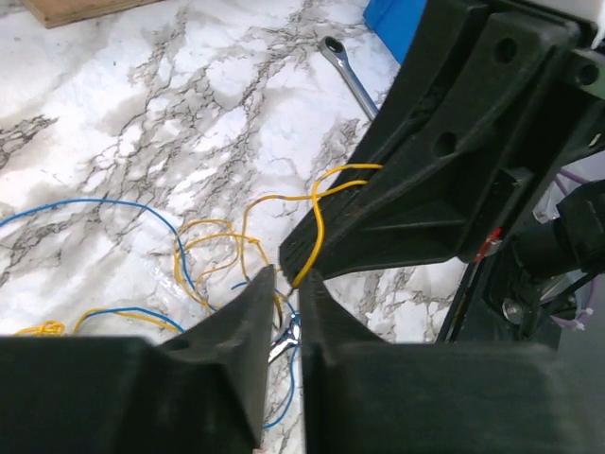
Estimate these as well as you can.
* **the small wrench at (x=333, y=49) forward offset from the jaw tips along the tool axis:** 0.403 metres.
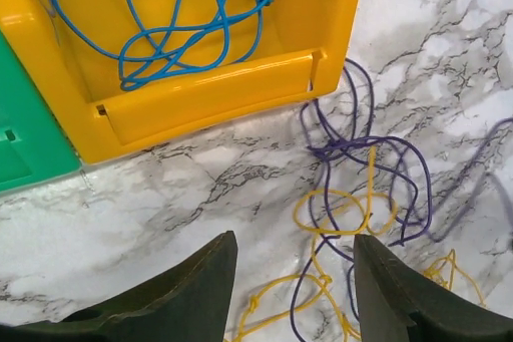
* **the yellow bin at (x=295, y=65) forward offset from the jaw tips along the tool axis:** 0.074 metres.
